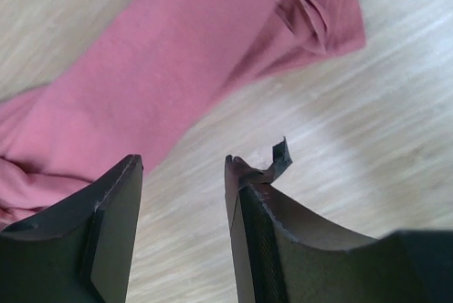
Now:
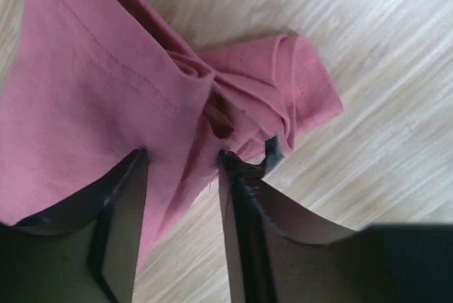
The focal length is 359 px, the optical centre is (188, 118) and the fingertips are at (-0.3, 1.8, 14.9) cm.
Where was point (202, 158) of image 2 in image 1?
[275, 42]
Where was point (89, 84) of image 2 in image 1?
out of view
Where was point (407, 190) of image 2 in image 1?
[395, 127]
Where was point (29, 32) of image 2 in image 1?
out of view
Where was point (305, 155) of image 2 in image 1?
[331, 78]
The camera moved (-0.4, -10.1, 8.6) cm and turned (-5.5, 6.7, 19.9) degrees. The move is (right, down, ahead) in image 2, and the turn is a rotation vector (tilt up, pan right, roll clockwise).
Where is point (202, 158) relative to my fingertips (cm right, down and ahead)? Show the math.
Same point in image 1: (275, 42)
Lens distortion: small
Corrected for the turn = (275, 42) rotated by (5.5, -6.7, -19.9) degrees = (197, -11)
Disparity in y = -11 - 158 = -169 px
Pixels from centre = -11 - 118 = -129 px
Depth = (focal length · move down - pixels from centre · move ahead) / disparity = (359 · (-10.1) - (-129) · 8.6) / (-169) = (-3625.9 - (-1109.4)) / (-169) = -2516.5 / (-169) = 14.9 cm
Right of the camera = (x - centre x) · depth / focal length = (202 - 188) · 14.9 / 359 = 0.6 cm
Down from the camera = (y - centre y) · depth / focal length = (158 - 118) · 14.9 / 359 = 1.7 cm
From the fingertips = (right, down, depth) - fingertips = (0.6, 1.7, 14.9) - (-0.3, 1.8, 14.9) = (0.9, -0.1, 0.0) cm
Between the fingers? yes
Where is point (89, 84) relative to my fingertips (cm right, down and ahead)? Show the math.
Same point in image 1: out of view, so can't triangulate
Estimated depth ≈ 13.5 cm
Right of the camera = (x - centre x) · depth / focal length = (89 - 188) · 13.5 / 359 = -3.7 cm
Down from the camera = (y - centre y) · depth / focal length = (84 - 118) · 13.5 / 359 = -1.3 cm
From the fingertips = (right, down, depth) - fingertips = (-3.7, -1.3, 13.5) - (-0.3, 1.8, 14.9) = (-3.4, -3.1, -1.4) cm
Between the fingers? no
